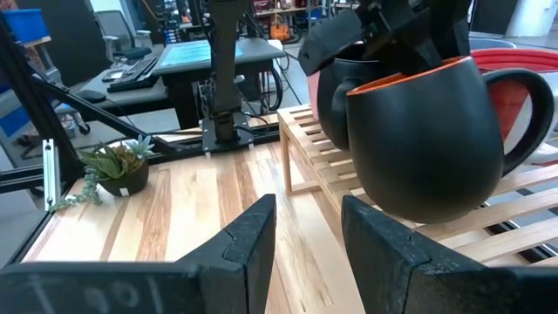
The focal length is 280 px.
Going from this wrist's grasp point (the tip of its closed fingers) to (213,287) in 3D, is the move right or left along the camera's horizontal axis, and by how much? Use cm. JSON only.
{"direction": "left", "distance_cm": 2.0}

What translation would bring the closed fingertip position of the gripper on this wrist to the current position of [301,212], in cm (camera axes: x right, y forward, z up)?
(2.3, 40.1, -7.5)

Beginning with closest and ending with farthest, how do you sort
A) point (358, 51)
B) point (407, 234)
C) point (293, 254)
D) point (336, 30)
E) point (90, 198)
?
point (407, 234) → point (336, 30) → point (358, 51) → point (293, 254) → point (90, 198)

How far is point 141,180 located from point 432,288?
63.8 cm

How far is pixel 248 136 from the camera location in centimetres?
74.2

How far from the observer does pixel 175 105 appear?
1043mm

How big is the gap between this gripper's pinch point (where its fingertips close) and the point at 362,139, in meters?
0.117

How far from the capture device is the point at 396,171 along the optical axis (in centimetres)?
19.5

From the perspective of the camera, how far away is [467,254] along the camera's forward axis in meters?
0.200

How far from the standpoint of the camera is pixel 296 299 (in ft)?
1.202

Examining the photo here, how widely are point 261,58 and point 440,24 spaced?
0.939 meters

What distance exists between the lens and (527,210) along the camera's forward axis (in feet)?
0.759

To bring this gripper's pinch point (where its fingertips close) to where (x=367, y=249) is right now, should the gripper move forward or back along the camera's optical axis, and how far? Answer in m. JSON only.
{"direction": "back", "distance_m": 0.028}

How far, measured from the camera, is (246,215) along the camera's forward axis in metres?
0.086

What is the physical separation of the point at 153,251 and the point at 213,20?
40.6cm

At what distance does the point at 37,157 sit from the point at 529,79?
12.591 feet

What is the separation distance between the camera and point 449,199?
192 millimetres

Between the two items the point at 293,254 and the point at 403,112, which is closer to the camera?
the point at 403,112

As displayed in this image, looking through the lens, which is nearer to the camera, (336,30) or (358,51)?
(336,30)

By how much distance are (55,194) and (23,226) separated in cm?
7.9

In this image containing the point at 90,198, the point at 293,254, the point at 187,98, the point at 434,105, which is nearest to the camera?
the point at 434,105

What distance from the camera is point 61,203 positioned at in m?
0.585

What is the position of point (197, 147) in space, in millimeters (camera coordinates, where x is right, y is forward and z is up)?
(-215, 720, 30)

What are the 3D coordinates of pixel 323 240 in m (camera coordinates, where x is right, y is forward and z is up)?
(0.066, 0.448, -0.127)

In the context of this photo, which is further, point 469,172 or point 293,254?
point 293,254

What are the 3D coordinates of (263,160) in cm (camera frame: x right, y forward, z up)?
(-4.4, 67.6, -0.1)

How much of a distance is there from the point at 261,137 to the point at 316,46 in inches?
21.87
